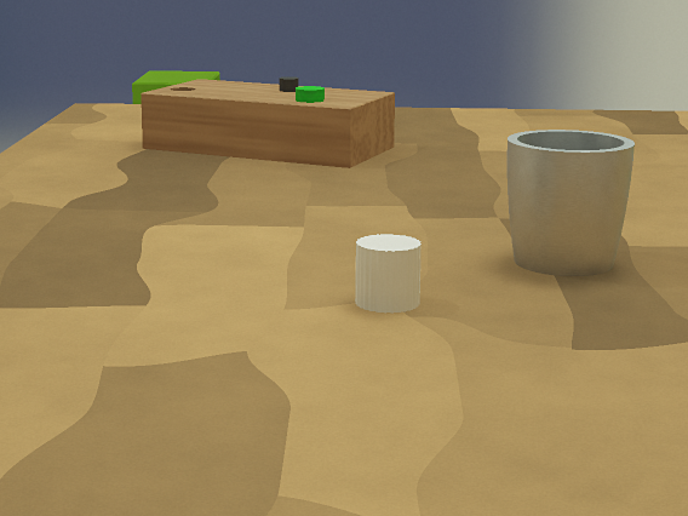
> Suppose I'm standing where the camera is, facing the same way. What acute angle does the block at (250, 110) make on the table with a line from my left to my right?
23 degrees
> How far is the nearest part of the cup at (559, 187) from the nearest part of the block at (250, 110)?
17.6 centimeters
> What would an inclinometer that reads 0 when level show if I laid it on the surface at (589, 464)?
0 degrees
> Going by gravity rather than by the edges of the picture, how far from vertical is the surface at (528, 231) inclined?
8 degrees
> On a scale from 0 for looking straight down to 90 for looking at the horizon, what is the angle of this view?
74 degrees
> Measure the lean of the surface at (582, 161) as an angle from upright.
1 degree
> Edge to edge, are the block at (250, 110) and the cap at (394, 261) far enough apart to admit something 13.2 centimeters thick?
Yes
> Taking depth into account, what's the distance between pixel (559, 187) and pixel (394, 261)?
7.8 centimeters
